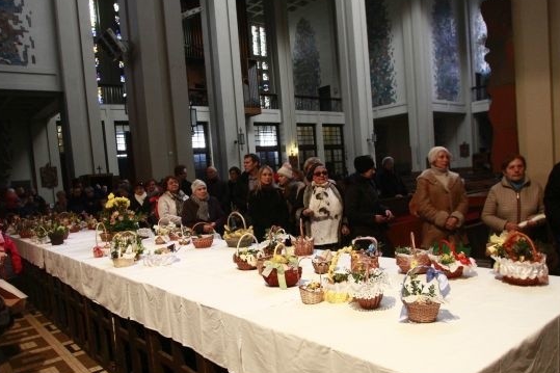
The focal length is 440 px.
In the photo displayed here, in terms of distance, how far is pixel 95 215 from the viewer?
8.10 meters

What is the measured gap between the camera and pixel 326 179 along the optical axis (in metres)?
4.21

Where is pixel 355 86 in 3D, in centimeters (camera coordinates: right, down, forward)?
(236, -311, 1435)

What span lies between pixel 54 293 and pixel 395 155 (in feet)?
59.6

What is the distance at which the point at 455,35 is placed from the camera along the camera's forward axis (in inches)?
755

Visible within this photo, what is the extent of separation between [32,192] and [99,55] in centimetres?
613

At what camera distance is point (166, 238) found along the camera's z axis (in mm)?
4124

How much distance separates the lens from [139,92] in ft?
26.4

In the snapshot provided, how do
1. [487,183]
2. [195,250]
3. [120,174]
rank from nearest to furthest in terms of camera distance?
[195,250] < [487,183] < [120,174]

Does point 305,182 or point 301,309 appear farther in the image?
point 305,182

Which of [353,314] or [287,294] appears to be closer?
[353,314]

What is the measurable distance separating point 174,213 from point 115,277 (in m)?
2.18

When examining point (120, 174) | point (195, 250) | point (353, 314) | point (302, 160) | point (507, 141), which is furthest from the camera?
point (302, 160)

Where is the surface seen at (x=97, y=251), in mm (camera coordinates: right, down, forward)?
(-1621, 581, 3828)

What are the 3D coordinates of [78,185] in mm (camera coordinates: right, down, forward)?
(-4312, -16, 9315)

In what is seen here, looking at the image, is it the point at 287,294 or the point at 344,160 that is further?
the point at 344,160

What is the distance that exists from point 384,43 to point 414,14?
1.51m

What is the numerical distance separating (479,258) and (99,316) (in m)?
4.53

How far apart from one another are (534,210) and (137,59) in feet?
22.3

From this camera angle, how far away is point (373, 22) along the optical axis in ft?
62.1

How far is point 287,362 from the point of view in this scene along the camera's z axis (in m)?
1.72

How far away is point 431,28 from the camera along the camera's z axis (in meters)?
17.9

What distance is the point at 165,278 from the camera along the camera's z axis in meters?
2.81
